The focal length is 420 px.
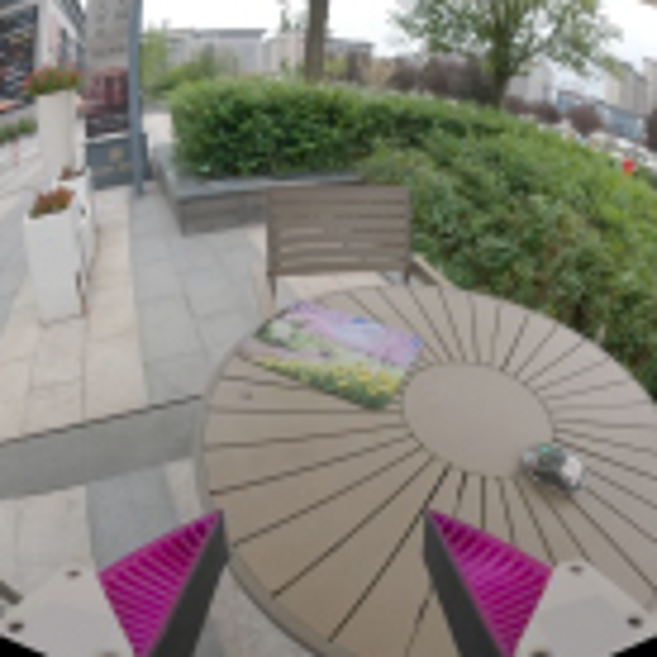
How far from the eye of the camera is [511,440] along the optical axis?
56.6 centimetres

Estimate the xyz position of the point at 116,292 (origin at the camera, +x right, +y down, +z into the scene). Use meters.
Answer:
(-1.354, -0.250, 2.427)

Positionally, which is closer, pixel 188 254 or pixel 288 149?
pixel 188 254

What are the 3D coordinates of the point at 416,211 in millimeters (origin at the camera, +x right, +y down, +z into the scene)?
(630, -848, 2884)

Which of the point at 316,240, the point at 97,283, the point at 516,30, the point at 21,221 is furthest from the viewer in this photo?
the point at 516,30

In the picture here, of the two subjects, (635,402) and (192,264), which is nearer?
(635,402)

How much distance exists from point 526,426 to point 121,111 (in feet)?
17.574

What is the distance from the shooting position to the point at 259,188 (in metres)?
3.311

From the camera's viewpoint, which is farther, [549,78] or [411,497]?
[549,78]

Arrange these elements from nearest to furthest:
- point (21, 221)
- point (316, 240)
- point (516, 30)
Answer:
1. point (316, 240)
2. point (21, 221)
3. point (516, 30)

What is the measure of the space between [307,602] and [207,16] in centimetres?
629.5

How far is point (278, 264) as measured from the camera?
1336 millimetres

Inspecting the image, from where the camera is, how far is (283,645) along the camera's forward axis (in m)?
0.963

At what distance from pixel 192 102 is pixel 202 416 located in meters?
3.516

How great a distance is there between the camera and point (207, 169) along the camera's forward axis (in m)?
3.385

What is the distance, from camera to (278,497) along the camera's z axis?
46.8cm

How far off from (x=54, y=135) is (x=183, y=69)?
1961mm

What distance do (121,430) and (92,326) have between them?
88.0 centimetres

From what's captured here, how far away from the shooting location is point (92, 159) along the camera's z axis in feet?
14.003

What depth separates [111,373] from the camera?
177.6cm

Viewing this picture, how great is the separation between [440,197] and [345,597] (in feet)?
8.965

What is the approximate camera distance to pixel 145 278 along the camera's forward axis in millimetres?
2605

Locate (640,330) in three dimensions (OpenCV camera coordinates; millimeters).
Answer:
(1449, -21, 1536)
